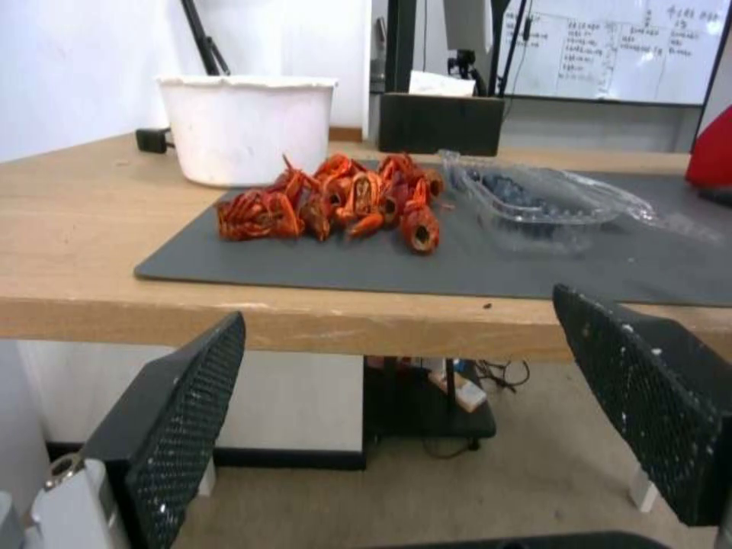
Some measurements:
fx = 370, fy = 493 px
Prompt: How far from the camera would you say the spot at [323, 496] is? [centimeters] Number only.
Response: 110.1

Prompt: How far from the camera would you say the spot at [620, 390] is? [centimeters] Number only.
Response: 9.0

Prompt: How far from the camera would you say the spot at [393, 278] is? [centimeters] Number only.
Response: 25.9

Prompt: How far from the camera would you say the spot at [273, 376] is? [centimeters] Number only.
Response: 108.1

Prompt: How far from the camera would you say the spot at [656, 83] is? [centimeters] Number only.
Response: 257.6

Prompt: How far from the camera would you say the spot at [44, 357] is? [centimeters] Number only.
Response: 108.3

